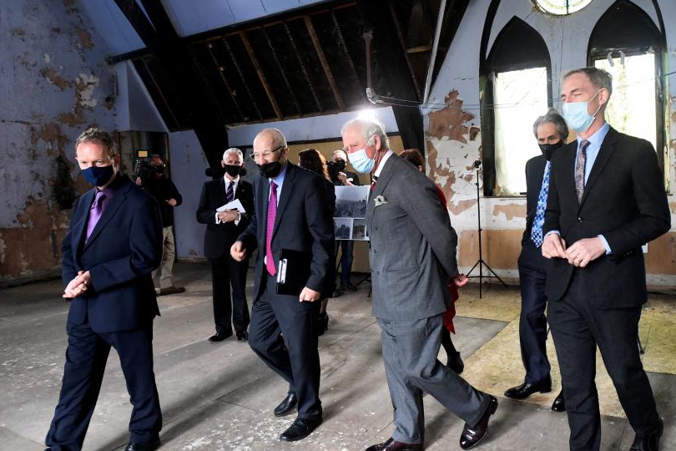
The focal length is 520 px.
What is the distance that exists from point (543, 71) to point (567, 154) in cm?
447

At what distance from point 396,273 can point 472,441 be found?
1.02 metres

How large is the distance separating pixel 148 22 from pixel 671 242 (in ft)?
26.6

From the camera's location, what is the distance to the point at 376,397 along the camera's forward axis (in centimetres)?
355

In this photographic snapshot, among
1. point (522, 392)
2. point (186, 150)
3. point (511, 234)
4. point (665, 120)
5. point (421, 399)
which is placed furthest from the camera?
point (186, 150)

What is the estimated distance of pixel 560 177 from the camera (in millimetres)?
2265

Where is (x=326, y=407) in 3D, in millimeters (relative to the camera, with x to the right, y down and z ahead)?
(-54, 1174, 3458)

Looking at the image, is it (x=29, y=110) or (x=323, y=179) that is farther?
(x=29, y=110)

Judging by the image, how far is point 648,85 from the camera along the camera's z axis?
5.45 m

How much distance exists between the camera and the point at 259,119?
30.5 ft

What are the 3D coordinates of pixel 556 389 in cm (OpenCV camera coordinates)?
(146, 110, 334)

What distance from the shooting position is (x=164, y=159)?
10470 mm

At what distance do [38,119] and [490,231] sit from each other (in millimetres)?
7459

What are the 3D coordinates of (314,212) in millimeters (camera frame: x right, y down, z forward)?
(-124, -78, 3019)

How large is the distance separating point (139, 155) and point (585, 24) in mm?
7858

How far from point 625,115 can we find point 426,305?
4640 mm

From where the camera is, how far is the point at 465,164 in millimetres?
6688

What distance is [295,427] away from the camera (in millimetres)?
3088

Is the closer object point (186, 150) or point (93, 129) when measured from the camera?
point (93, 129)

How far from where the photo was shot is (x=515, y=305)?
223 inches

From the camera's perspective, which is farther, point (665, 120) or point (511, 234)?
point (511, 234)

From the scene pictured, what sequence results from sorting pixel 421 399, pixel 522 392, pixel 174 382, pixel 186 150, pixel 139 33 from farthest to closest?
pixel 186 150 > pixel 139 33 > pixel 174 382 > pixel 522 392 > pixel 421 399

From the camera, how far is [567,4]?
583 cm
